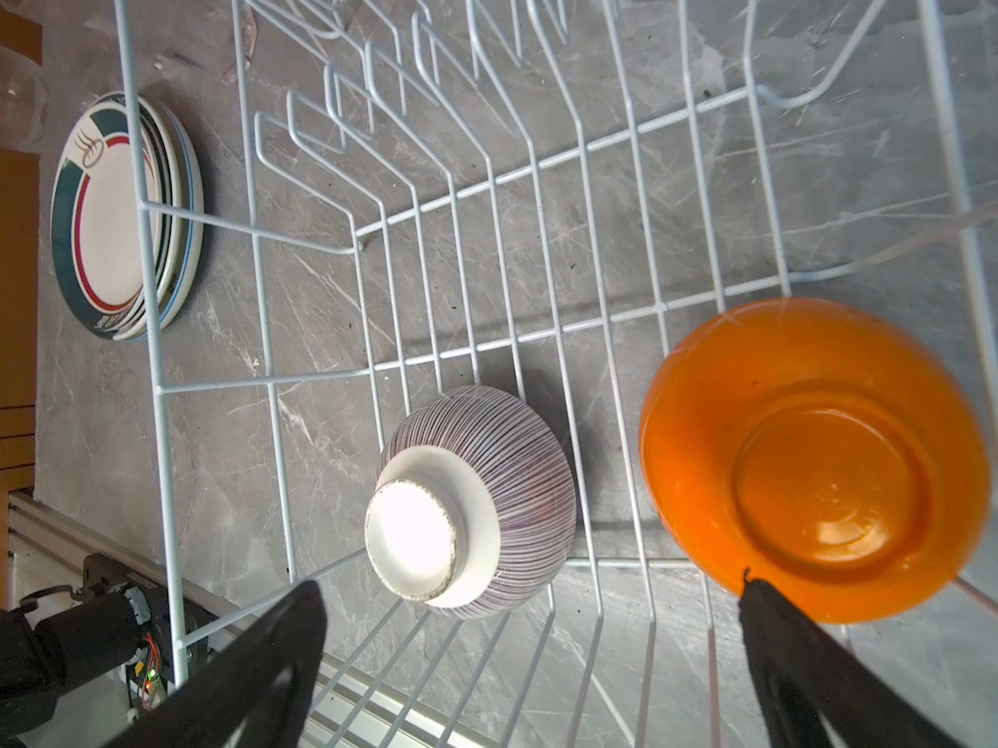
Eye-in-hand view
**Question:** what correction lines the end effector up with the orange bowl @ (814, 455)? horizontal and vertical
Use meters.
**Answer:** Right: 0.084 metres, up: 0.010 metres

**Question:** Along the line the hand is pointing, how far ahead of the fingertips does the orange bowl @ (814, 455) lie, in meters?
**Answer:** Approximately 0.035 metres

